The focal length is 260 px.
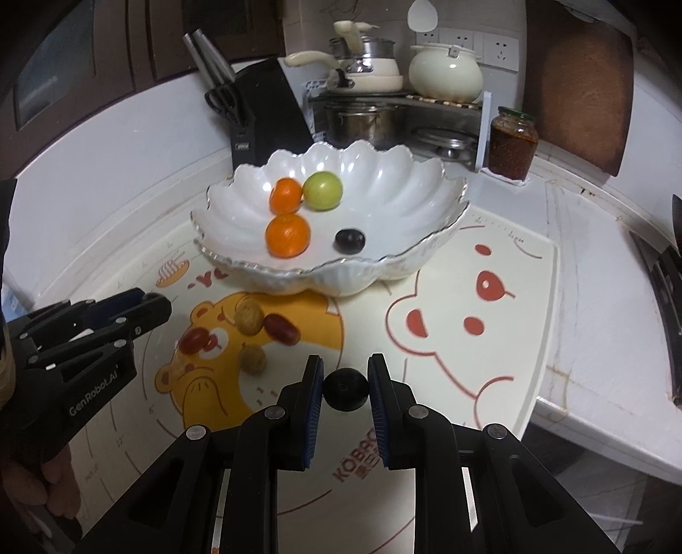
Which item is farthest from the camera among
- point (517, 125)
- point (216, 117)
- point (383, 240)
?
point (216, 117)

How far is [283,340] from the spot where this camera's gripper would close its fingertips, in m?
0.08

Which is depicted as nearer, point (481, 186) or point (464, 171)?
point (481, 186)

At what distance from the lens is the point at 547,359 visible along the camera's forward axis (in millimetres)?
168

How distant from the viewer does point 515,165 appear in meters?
0.39

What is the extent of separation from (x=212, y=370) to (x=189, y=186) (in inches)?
15.93

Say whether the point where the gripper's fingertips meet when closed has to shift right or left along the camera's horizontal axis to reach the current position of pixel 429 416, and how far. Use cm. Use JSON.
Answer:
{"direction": "right", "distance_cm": 2.5}

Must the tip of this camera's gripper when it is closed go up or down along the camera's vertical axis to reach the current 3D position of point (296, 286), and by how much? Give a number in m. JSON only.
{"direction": "up", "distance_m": 0.041}

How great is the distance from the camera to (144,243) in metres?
0.34

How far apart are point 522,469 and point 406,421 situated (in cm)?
3.9

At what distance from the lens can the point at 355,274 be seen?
164 mm

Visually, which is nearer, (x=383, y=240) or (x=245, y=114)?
(x=383, y=240)

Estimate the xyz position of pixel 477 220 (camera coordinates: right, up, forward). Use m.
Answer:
(0.177, 0.098, 0.312)

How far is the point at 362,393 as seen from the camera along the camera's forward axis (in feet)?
0.37

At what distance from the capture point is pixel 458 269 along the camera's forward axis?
0.25 m

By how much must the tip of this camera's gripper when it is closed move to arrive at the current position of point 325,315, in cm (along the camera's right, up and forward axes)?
(-1.7, 1.8, 9.2)

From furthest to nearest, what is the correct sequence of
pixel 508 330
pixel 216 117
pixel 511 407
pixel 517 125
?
pixel 216 117 > pixel 517 125 > pixel 508 330 > pixel 511 407

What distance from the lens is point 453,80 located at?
34.8 cm

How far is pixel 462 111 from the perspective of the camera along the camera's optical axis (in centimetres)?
35.5

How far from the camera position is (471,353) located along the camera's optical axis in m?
0.18

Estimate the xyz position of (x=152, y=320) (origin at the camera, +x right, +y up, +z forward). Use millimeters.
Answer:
(-128, -18, 141)

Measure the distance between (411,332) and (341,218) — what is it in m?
0.17

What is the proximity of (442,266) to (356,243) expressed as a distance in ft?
0.30

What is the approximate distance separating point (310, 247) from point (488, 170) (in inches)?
16.62

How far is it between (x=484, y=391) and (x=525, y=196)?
0.40 metres

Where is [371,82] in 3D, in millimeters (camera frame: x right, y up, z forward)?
(54, 434, 410)
